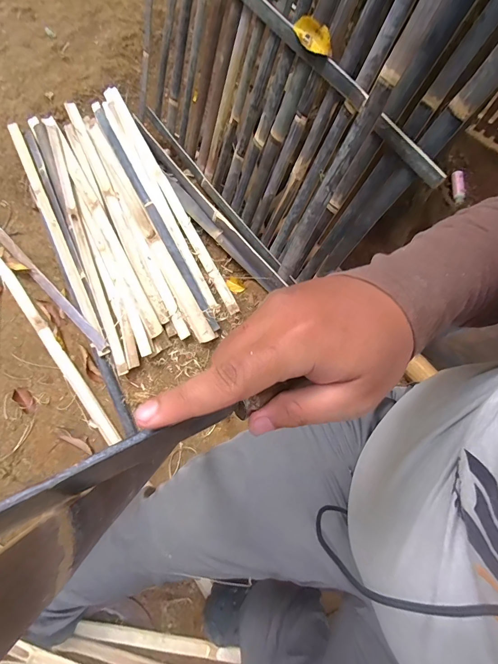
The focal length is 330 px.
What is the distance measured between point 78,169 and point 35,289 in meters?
0.419

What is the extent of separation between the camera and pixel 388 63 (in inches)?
19.96

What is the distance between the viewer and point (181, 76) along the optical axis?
0.928 metres

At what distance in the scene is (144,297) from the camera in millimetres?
927

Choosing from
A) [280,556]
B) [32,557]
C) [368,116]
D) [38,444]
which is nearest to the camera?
[32,557]

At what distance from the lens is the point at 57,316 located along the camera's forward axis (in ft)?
3.037

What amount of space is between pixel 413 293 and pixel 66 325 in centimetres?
93.7

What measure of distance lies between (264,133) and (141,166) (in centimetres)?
46.9

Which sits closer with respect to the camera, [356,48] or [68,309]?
[356,48]

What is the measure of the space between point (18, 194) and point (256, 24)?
866 mm

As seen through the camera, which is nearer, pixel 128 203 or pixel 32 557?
pixel 32 557

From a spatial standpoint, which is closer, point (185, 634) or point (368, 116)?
point (368, 116)

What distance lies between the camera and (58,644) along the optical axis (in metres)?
0.691

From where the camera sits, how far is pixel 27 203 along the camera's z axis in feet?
3.484

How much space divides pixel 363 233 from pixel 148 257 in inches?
23.67

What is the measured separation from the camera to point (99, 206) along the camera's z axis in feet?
3.356

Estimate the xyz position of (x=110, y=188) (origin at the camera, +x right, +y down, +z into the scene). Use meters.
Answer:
(-0.432, -0.449, 1.040)

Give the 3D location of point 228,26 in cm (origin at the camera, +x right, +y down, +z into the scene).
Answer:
(-4.5, -68.8, 74.8)

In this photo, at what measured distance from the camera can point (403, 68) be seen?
0.489 metres

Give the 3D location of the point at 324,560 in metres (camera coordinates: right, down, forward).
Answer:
(0.099, 0.300, 0.437)

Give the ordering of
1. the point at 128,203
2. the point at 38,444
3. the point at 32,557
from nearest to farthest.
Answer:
the point at 32,557 < the point at 38,444 < the point at 128,203

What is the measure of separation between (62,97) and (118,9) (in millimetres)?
552

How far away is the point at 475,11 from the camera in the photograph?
51.5 cm
